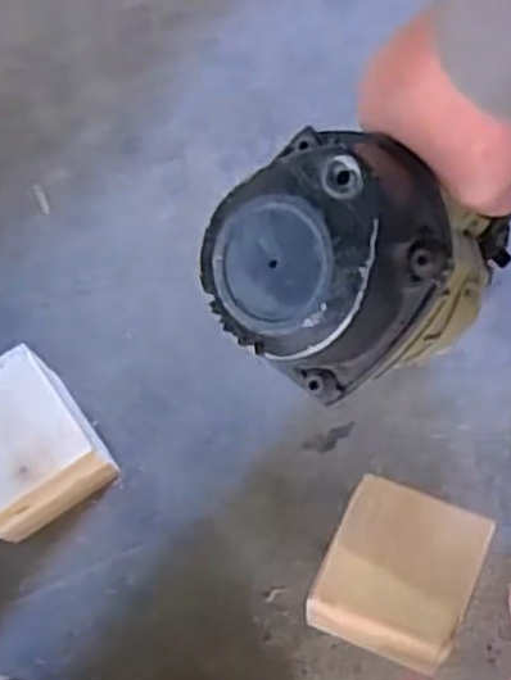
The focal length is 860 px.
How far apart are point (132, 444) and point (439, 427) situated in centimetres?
22.9

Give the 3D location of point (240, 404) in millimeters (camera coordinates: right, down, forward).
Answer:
(-11, 49, 645)

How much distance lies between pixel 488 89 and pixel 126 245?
390mm

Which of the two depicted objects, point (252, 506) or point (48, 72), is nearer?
point (252, 506)

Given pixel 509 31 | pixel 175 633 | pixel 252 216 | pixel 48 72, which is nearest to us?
pixel 509 31

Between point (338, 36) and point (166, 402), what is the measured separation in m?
0.34

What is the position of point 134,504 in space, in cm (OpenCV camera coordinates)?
(-8.9, 12.2, 62.9)

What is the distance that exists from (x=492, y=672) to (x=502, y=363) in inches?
8.95

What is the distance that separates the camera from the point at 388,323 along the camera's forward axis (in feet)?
1.33

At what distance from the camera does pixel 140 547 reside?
0.62 metres

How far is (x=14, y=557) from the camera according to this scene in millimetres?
625

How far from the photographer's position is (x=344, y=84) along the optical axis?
29.10 inches

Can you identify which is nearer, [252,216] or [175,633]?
[252,216]

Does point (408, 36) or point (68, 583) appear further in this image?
point (68, 583)

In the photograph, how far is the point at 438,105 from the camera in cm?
38.6

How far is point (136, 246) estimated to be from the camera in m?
0.70

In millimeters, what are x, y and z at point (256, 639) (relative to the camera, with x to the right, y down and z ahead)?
(0, 213, 589)

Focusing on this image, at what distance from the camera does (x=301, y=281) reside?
0.38 m

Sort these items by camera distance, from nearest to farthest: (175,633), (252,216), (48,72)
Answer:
(252,216)
(175,633)
(48,72)

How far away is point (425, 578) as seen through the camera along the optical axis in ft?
1.64

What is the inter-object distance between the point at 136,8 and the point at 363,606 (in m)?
0.54

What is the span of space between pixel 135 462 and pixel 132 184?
0.741 ft

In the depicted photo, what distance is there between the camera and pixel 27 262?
69.8cm
